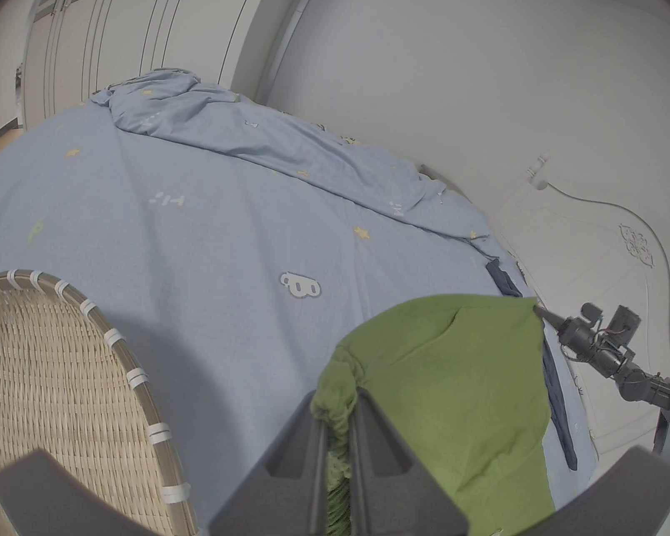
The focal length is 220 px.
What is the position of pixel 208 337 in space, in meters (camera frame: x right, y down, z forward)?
(-0.113, 0.061, 0.171)

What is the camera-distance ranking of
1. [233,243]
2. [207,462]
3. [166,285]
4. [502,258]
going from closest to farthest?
[207,462] < [166,285] < [233,243] < [502,258]

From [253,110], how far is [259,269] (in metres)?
0.494

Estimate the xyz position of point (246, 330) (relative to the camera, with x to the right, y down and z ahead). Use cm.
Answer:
(-8.5, 5.9, 19.2)

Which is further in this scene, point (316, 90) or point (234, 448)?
point (316, 90)

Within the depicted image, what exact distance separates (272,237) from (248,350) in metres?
0.161

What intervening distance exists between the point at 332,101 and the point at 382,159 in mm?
855

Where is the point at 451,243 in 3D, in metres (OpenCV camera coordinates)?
(0.353, -0.078, 0.610)

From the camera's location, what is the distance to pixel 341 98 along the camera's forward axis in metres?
1.130

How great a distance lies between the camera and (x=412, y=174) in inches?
26.14

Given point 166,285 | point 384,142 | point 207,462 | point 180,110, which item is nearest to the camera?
point 207,462

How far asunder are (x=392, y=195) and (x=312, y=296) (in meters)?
0.385

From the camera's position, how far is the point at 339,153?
493 mm

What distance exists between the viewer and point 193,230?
0.237 metres

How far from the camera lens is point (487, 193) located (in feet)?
4.097

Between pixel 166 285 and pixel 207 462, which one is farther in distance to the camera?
pixel 166 285

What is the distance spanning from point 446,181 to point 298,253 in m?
1.542

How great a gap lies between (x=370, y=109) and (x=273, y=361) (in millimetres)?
1495

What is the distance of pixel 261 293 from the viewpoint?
22.7 centimetres

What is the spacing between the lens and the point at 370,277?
329 mm

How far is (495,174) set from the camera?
3.943 feet

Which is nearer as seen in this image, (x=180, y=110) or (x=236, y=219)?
(x=236, y=219)

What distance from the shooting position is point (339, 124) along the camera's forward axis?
125.0cm
